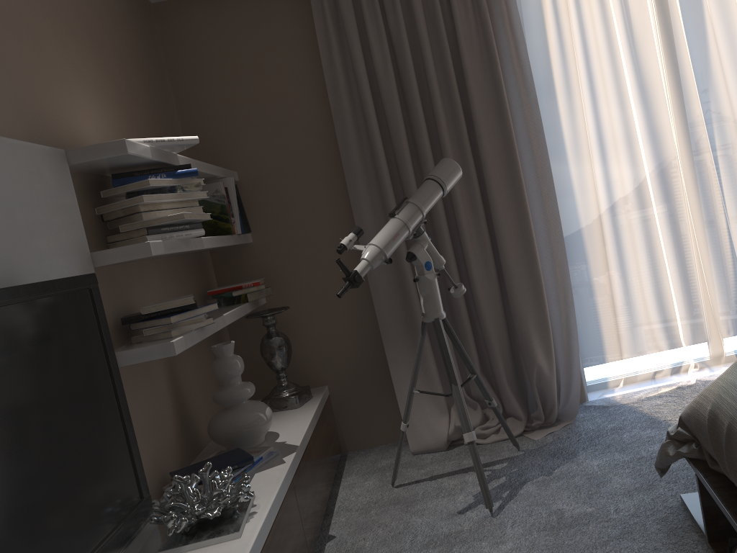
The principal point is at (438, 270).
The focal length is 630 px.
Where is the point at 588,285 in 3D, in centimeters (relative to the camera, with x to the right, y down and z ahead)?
(80, 8, 338)

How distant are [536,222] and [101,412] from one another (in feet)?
7.36

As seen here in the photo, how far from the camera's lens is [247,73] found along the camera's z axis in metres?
3.27

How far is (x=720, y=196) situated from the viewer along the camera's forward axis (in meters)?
3.35

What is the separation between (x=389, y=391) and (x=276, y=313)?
2.54 ft

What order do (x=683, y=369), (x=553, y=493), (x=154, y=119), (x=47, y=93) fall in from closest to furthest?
(x=47, y=93)
(x=553, y=493)
(x=154, y=119)
(x=683, y=369)

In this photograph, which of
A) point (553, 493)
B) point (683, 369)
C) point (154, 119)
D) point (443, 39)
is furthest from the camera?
point (683, 369)

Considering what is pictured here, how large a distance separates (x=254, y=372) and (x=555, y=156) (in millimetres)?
1966

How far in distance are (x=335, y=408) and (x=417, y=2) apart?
84.6 inches

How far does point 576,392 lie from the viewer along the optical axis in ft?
10.8

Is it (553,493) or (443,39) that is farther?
(443,39)

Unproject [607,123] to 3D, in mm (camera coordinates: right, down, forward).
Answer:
(885, -765, 3301)

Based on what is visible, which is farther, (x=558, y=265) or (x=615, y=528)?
(x=558, y=265)

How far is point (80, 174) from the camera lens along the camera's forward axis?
212 cm

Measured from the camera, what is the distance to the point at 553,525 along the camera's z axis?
226 cm

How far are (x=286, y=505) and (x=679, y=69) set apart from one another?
2814 millimetres

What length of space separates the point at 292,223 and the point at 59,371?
1.94 metres

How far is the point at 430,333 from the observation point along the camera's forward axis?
332cm

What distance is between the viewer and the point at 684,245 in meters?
3.36

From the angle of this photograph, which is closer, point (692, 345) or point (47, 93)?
point (47, 93)

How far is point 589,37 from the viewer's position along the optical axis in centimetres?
326

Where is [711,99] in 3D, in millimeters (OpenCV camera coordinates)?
(1454, -910, 3367)

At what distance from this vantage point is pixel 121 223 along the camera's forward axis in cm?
220
